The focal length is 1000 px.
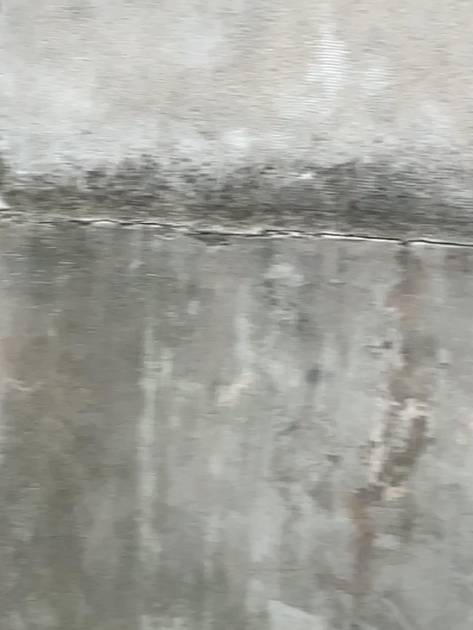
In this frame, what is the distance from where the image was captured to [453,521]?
4.85 feet

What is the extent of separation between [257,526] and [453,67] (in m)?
0.74

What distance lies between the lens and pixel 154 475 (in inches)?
59.4

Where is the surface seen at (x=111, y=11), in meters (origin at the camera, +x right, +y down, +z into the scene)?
(-0.19, -0.45, 1.46)

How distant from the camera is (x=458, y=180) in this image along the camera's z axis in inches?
56.5

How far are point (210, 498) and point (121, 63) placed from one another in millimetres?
658

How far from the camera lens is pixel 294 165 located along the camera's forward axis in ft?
4.78

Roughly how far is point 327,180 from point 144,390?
1.35 ft

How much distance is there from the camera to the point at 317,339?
4.79ft

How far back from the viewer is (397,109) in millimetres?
1440

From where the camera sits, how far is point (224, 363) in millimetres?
1479

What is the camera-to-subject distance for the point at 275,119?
1.46 metres

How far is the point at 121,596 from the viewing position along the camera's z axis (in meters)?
1.54

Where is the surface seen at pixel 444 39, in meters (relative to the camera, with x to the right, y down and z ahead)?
(0.31, -0.41, 1.43)

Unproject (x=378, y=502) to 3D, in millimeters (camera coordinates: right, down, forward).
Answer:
(210, 275, 1485)
